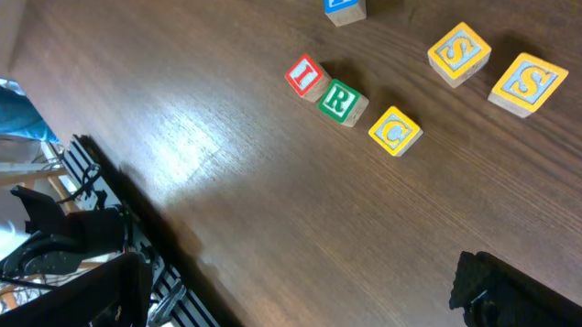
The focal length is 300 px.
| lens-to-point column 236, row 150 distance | 35.4 cm. |
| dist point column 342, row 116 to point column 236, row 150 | 14.7 cm. |
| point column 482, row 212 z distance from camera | 23.7 cm. |
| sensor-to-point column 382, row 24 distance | 27.4 cm. |
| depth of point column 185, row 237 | 39.5 cm. |
